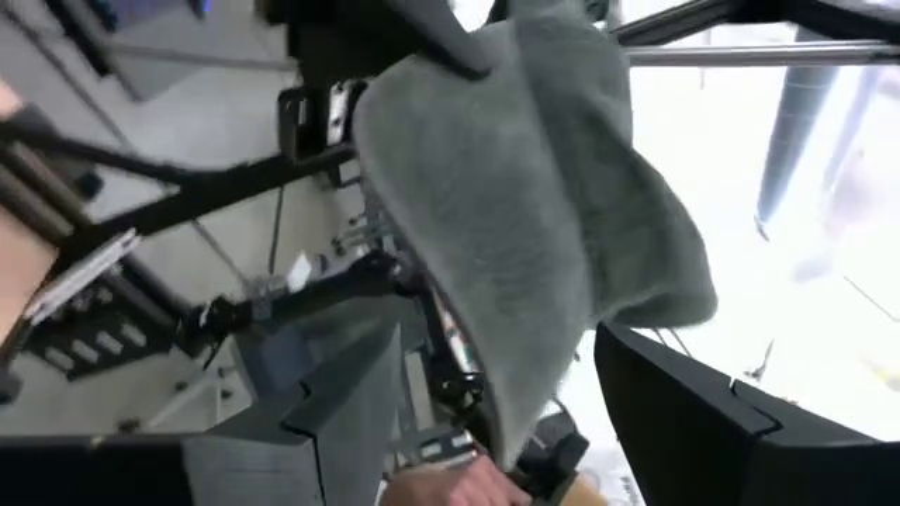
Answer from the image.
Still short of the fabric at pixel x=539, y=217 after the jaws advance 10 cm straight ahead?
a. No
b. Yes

a.

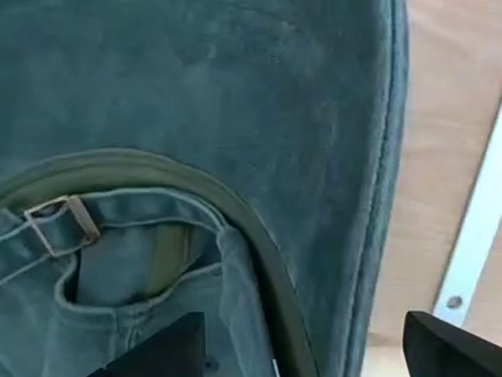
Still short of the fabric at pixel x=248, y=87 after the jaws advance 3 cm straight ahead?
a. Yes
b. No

a.

